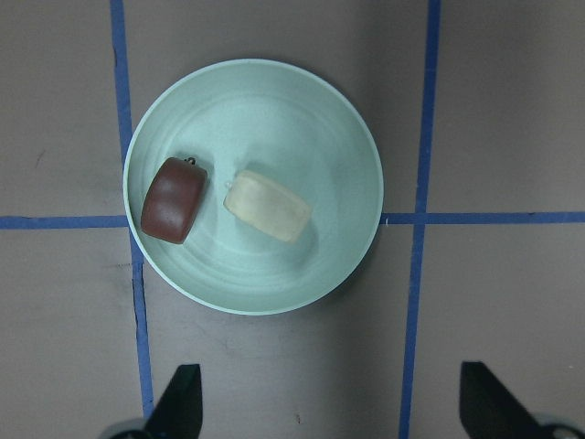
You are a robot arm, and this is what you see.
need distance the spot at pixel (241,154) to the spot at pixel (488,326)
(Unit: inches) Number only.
9.5
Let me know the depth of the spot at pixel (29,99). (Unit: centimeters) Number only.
28.2
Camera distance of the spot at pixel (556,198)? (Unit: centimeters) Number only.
32.4
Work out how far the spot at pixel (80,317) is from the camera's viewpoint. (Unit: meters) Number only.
0.321
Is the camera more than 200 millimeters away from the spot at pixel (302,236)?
yes
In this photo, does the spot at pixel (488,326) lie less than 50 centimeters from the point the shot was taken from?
yes
